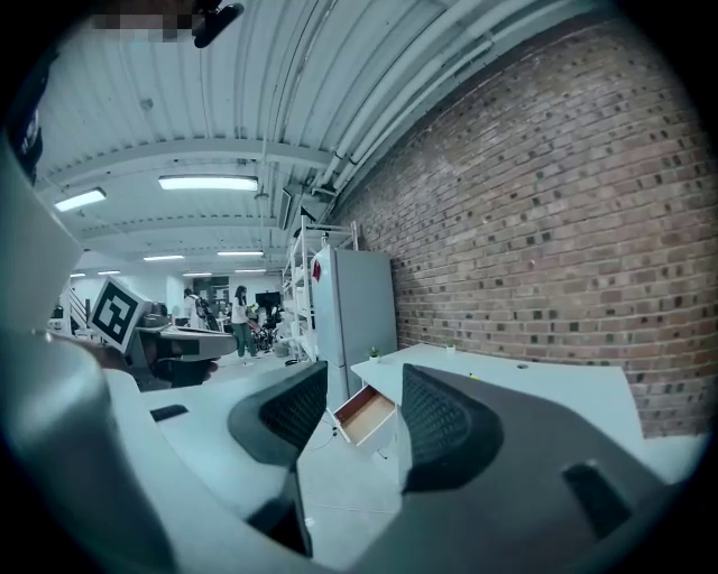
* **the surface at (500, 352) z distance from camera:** 0.72 meters.
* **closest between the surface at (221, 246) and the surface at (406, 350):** The surface at (406, 350).
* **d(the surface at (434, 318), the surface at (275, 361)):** 3.06 meters.
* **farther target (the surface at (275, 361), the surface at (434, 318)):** The surface at (275, 361).
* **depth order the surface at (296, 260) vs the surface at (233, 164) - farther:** The surface at (296, 260).
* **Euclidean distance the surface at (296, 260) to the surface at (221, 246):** 3.23 meters.
